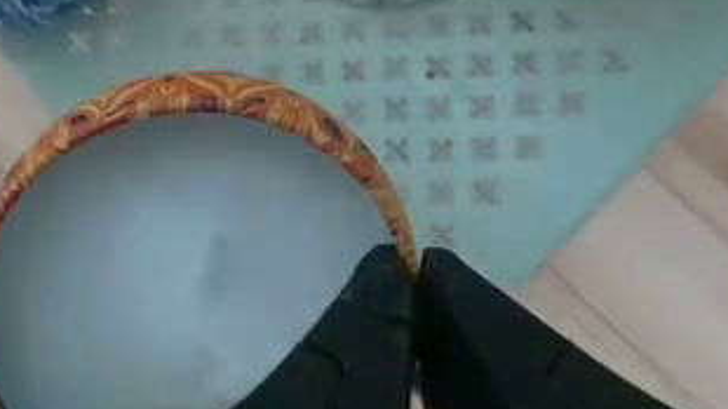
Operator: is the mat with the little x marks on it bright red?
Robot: no, it's a pale teal
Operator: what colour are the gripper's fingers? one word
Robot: black
Operator: what depth is the point at (663, 250) at
Measure in m. Digits only.
Robot: 0.341
Operator: The point at (292, 83) and the point at (22, 367): which one is nearer to the camera?
Robot: point at (22, 367)
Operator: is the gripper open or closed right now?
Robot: closed, or nearly so
Operator: Of the spot @ (186, 276) and the point at (541, 81), which sits deeper in the scene?
Robot: point at (541, 81)
